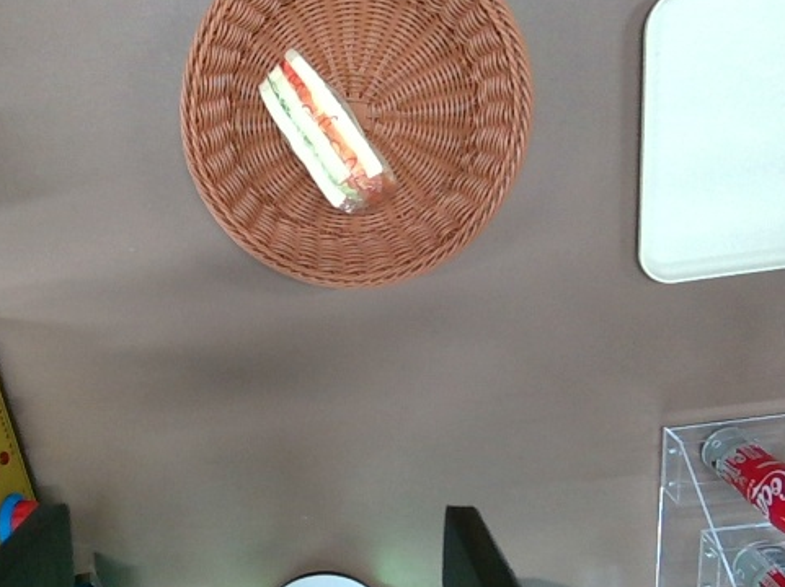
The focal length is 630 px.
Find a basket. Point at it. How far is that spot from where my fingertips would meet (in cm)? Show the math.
Where the fingertips would meet: pixel (262, 516), depth: about 16.3 cm
Basket: pixel (397, 20), depth: about 54.1 cm
Forward = object depth - fingertip depth = 54.1 - 16.3 = 37.8 cm
Right of the fingertips: about 8.7 cm
Down from the fingertips: about -30.4 cm
Total distance = sqrt(forward^2 + right^2 + down^2) = sqrt(37.8^2 + 8.7^2 + (-30.4)^2) = 49.3 cm
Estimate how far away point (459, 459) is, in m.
0.696
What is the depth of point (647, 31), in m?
0.548
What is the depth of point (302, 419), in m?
0.683
